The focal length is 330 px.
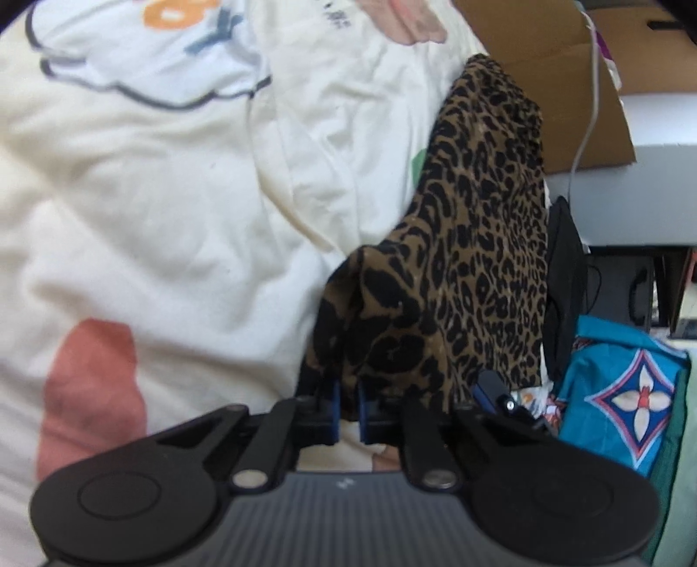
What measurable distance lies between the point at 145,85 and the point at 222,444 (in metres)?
0.133

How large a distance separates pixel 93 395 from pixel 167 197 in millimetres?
74

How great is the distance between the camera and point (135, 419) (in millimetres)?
94

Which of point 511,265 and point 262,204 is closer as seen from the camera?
point 262,204

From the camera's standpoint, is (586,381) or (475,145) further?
(586,381)

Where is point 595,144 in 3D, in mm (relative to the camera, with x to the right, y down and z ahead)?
(471, -314, 408)

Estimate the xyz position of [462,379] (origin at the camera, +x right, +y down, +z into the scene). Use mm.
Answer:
(90, 51, 232)

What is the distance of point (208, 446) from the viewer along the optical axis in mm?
71

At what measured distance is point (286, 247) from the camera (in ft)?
0.437

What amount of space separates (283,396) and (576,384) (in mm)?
606

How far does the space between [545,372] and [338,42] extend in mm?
525

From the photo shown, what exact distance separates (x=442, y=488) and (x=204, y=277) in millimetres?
99

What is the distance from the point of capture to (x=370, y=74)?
178 mm

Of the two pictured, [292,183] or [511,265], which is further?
[511,265]

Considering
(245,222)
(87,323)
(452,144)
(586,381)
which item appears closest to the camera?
(87,323)

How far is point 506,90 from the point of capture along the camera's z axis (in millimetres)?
270

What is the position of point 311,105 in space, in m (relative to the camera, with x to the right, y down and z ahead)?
(-0.018, -0.111, 0.148)

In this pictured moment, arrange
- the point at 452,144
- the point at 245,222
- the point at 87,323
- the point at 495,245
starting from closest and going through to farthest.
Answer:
the point at 87,323 < the point at 245,222 < the point at 452,144 < the point at 495,245

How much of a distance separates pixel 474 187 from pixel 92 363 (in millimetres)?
273

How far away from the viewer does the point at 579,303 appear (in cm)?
53.8

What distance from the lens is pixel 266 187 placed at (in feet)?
0.416

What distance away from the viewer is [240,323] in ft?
0.384

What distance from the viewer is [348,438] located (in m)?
0.173
